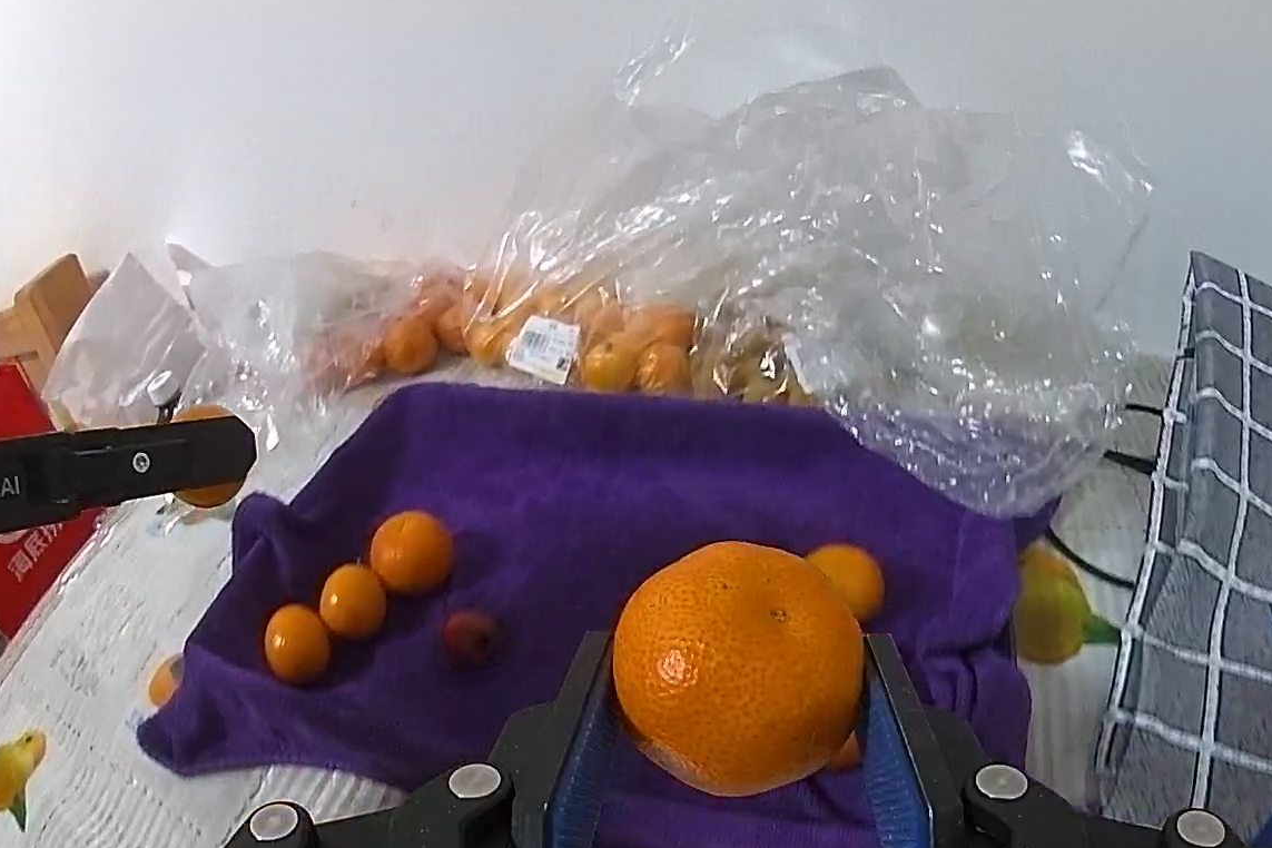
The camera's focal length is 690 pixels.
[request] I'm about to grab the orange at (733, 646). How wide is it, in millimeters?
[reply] The orange at (733, 646) is roughly 39 millimeters across.
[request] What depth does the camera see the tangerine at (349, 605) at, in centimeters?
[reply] Relative to the camera, the tangerine at (349, 605) sits at a depth of 26 centimeters.
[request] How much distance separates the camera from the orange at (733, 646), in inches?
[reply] From the lens, the orange at (733, 646) is about 4 inches away.
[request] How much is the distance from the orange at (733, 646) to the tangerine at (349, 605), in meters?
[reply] A straight line from the orange at (733, 646) to the tangerine at (349, 605) would be 0.23 meters long.
